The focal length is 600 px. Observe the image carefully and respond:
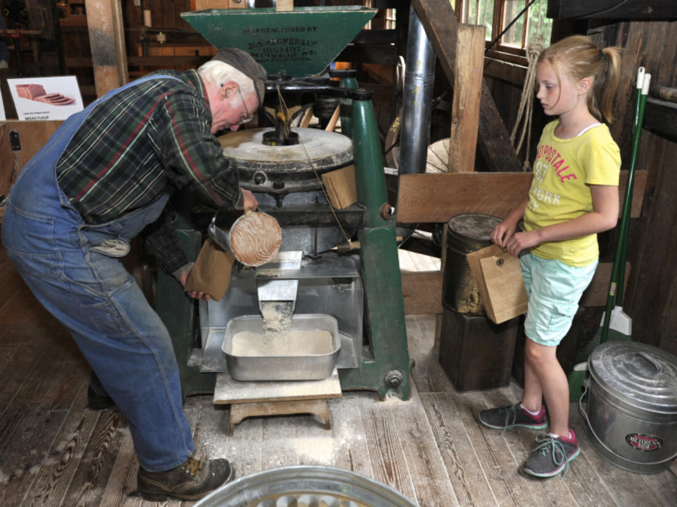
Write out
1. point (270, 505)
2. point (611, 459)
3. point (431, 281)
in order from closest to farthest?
point (270, 505) < point (611, 459) < point (431, 281)

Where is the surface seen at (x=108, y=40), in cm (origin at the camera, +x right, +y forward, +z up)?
(-89, 232, 82)

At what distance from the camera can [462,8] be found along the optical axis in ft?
17.9

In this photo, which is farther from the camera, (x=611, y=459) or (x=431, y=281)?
(x=431, y=281)

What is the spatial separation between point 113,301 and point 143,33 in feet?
24.9

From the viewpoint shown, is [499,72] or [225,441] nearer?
[225,441]

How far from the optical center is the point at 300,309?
2740 mm

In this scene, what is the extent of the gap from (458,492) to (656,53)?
1901 mm

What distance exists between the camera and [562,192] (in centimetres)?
195

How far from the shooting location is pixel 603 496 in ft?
6.91

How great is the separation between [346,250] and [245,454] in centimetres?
88

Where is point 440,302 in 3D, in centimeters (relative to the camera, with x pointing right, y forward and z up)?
(52, 311, -25)

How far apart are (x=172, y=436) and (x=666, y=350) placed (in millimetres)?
2024

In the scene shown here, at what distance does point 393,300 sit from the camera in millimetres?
2494

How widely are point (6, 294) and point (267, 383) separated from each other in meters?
2.05

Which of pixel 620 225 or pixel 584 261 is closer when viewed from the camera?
pixel 584 261

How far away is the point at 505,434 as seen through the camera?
2406 millimetres

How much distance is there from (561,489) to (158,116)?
1.82m

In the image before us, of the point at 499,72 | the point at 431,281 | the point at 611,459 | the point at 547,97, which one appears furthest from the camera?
the point at 499,72

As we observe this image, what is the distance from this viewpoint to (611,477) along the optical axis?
2191 mm

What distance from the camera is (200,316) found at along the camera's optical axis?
8.57 feet

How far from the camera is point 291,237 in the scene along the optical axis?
7.93ft

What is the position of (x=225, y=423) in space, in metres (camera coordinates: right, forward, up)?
(-0.46, 2.45, -0.69)
